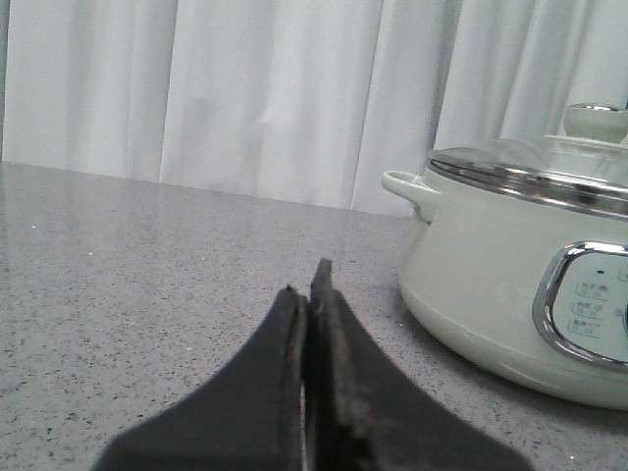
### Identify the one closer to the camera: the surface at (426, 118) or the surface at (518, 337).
surface at (518, 337)

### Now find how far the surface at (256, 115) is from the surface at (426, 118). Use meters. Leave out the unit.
0.27

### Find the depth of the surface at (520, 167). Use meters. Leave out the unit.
0.32

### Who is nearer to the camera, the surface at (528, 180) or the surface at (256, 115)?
surface at (528, 180)

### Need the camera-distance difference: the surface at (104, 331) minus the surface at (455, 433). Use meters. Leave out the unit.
0.27

